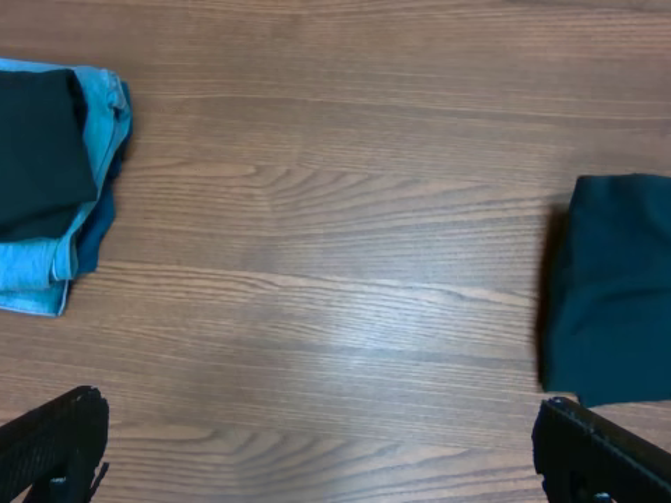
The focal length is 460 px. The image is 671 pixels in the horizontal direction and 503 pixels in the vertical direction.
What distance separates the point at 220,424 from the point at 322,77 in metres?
0.41

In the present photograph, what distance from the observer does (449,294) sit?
0.49 m

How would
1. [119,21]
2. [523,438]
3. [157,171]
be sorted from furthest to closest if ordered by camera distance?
[119,21] > [157,171] > [523,438]

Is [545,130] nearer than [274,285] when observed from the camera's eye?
No

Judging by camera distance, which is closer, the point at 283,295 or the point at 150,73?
the point at 283,295

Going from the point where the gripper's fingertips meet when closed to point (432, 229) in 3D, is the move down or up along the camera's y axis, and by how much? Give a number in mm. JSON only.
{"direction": "up", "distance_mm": 58}

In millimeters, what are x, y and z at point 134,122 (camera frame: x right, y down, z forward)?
(-236, -152, 526)

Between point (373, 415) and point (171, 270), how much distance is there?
0.26m

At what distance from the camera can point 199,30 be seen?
557mm

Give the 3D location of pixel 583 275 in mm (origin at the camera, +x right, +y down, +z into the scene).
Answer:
(240, 24, 444)

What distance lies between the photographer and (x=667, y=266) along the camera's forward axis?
0.42 meters

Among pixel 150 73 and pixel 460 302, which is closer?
pixel 460 302

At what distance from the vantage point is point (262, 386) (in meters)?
0.46

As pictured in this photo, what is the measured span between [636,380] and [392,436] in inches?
9.59

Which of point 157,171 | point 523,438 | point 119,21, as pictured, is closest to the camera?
point 523,438

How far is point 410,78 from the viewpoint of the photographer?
21.66 inches

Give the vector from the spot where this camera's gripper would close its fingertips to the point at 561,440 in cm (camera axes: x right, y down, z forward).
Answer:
(4.6, 0.2, -0.9)

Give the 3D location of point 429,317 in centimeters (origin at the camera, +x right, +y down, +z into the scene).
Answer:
(9.9, 7.0, 48.3)

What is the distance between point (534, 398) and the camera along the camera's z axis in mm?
468

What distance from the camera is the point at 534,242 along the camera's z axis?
50.7 centimetres

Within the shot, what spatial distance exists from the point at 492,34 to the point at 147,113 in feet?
1.42

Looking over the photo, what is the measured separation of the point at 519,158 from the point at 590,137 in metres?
0.09

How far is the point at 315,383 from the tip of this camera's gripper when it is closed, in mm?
383

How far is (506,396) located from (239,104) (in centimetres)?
43.8

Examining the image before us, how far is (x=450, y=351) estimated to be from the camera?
18.72 inches

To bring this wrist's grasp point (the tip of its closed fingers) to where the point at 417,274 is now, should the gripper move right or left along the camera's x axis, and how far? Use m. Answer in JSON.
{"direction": "right", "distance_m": 0.091}

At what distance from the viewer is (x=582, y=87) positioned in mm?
555
